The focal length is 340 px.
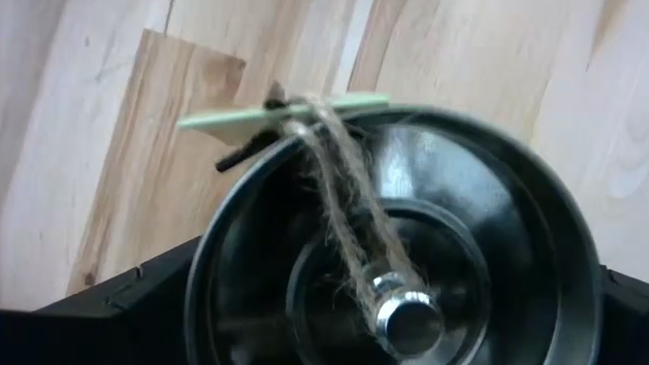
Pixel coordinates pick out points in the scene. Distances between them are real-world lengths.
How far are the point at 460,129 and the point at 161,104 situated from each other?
4.65 inches

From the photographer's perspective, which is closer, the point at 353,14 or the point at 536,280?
the point at 536,280

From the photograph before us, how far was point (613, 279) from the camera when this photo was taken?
0.219ft

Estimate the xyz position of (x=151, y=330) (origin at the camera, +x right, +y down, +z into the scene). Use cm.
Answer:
(-3.3, 2.8, 6.3)

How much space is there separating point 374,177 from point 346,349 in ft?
0.133

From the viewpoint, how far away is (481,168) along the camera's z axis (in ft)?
0.248

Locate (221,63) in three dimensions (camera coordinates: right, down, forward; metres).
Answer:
(-0.043, -0.050, 0.139)

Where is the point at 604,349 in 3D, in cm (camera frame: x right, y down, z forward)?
(5.3, 3.2, 6.2)

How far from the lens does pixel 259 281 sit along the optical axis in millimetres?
75

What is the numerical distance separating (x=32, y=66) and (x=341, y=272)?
0.148 m

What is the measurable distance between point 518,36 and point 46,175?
0.693 ft

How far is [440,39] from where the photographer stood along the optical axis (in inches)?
5.80

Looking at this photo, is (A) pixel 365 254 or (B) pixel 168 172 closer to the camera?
(A) pixel 365 254

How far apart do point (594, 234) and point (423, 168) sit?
0.136m

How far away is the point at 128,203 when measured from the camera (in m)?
0.138

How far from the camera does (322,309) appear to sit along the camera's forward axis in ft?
0.253

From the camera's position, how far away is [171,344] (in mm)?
70

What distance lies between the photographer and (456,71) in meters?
0.149

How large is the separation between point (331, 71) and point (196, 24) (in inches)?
2.32

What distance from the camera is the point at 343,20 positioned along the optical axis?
0.470 ft

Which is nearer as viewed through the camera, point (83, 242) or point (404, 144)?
point (404, 144)
